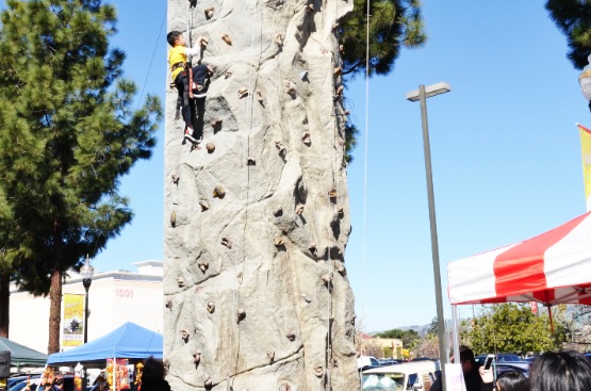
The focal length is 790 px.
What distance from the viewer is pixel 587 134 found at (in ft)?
34.8

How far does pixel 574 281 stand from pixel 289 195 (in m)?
3.06

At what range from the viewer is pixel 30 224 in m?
23.5

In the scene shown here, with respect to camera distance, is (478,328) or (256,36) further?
(478,328)

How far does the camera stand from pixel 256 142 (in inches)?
340

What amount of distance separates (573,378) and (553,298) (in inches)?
303

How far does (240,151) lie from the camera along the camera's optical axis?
8.66 m

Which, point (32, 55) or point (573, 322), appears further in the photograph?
point (573, 322)

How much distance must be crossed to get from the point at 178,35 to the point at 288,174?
6.80 feet

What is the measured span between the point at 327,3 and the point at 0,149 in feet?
50.3

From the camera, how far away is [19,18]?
23.6 m

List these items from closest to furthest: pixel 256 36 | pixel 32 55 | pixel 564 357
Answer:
1. pixel 564 357
2. pixel 256 36
3. pixel 32 55

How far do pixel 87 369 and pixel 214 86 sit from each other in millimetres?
33909

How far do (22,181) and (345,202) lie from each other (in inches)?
619

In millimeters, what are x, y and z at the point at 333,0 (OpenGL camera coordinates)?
(485, 2473, -9877)

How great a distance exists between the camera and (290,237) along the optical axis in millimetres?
8656

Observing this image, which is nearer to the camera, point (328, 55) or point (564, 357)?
point (564, 357)

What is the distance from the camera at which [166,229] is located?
9.19 m

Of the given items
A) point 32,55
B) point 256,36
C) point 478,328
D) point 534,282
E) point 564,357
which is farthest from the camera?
point 478,328

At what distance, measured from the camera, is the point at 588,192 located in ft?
34.2

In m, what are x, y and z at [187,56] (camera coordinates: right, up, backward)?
(-1.24, 1.60, -8.97)

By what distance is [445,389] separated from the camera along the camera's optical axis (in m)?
8.02

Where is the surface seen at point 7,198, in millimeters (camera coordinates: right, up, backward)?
(-8393, -88, -22793)
